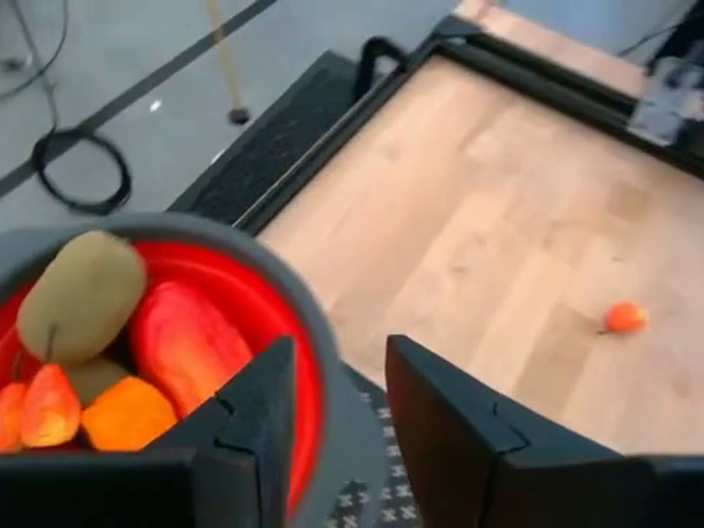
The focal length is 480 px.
### Which of the image's two halves, left or right, should you print if you want the part of the red bowl at 242,294 out of the print?
Right.

### Using clock directions with 12 straight ahead, is the red bowl at 242,294 nearer 9 o'clock or 3 o'clock for someone in front of the camera facing it?
3 o'clock.

